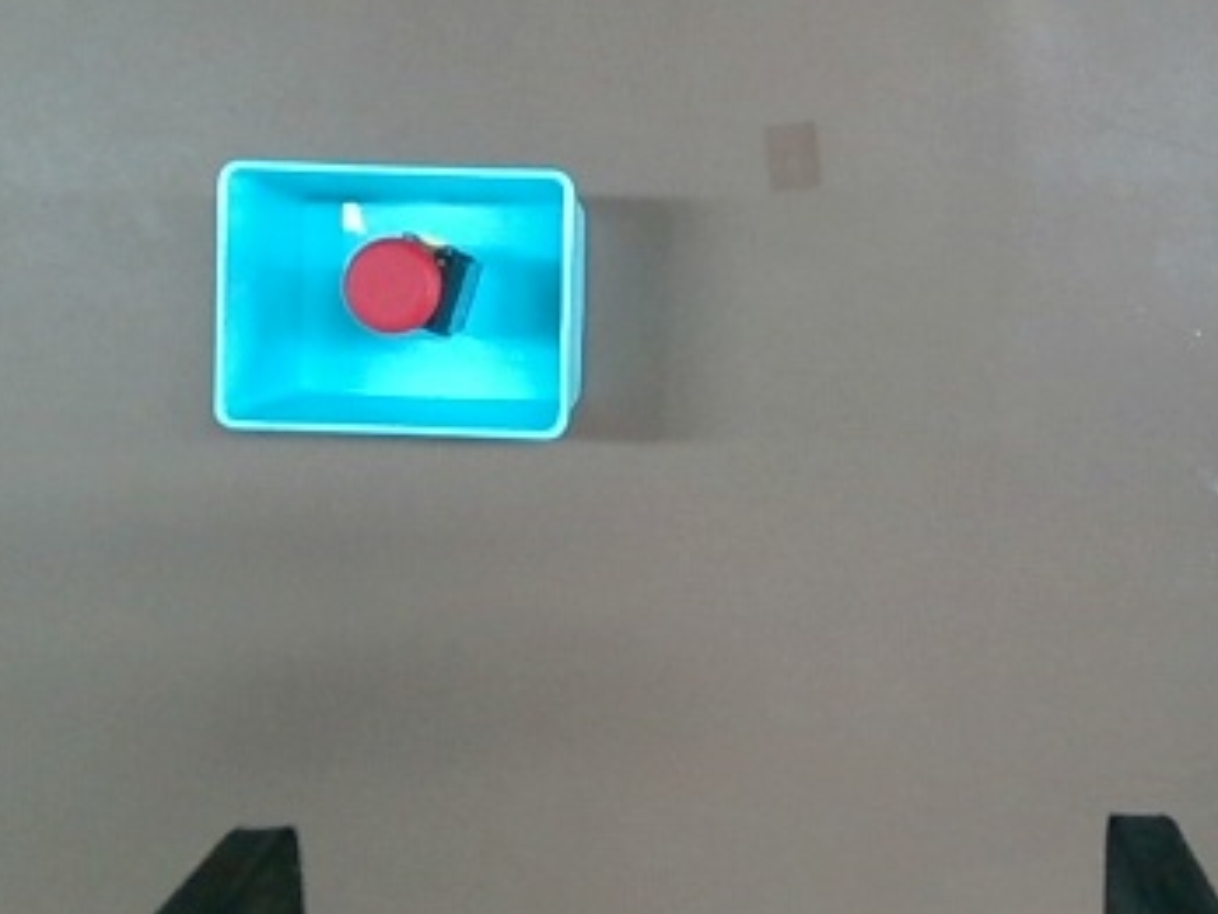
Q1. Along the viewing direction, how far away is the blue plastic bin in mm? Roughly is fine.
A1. Approximately 601 millimeters.

